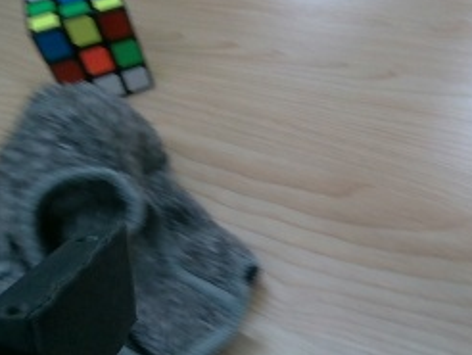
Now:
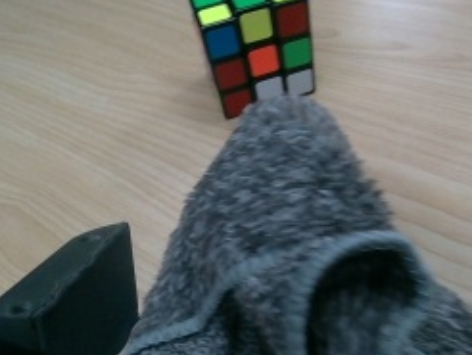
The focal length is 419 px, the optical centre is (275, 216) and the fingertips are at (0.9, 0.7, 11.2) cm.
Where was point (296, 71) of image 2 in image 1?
[130, 70]
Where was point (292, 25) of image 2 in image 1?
[117, 30]
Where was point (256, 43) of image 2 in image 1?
[87, 45]
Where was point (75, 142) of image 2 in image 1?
out of view
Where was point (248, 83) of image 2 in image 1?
[87, 81]
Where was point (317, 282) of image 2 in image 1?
[39, 202]
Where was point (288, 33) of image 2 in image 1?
[116, 37]
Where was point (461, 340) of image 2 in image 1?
[216, 260]
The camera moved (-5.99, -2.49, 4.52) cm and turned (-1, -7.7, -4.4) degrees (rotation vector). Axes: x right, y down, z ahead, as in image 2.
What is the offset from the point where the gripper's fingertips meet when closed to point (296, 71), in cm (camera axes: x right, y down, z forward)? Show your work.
Same point in image 1: (130, 70)
Lens distortion: small
Corrected for the turn = (130, 70) rotated by (1, 7.7, 4.4) degrees = (201, 59)
Shift in x = 201 - 296 = -95 px
Pixels from centre = 201 - 275 = -74 px
Depth = (focal length * move right - pixels from centre * move ahead) / shift = (419 * (-5.99) - (-74) * 4.52) / (-95) = (-2509.81 - (-334.48)) / (-95) = -2175.33 / (-95) = 22.9 cm
Right of the camera = (x - centre x) * depth / focal length = (296 - 275) * 22.9 / 419 = 1.1 cm
Down from the camera = (y - centre y) * depth / focal length = (71 - 216) * 22.9 / 419 = -7.9 cm
Offset = (right, down, depth) - fingertips = (1.1, -7.9, 22.9) - (0.9, 0.7, 11.2) = (0.2, -8.6, 11.7) cm
Between the fingers? no
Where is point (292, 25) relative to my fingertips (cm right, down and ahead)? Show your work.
Same point in image 1: (117, 30)
Lens distortion: small
Corrected for the turn = (117, 30) rotated by (1, 7.7, 4.4) degrees = (192, 19)
Shift in x = 192 - 292 = -100 px
Pixels from centre = 192 - 275 = -83 px
Depth = (focal length * move right - pixels from centre * move ahead) / shift = (419 * (-5.99) - (-83) * 4.52) / (-100) = (-2509.81 - (-375.16)) / (-100) = -2134.65 / (-100) = 21.3 cm
Right of the camera = (x - centre x) * depth / focal length = (292 - 275) * 21.3 / 419 = 0.9 cm
Down from the camera = (y - centre y) * depth / focal length = (25 - 216) * 21.3 / 419 = -9.7 cm
Offset = (right, down, depth) - fingertips = (0.9, -9.7, 21.3) - (0.9, 0.7, 11.2) = (0.0, -10.4, 10.1) cm
Between the fingers? no
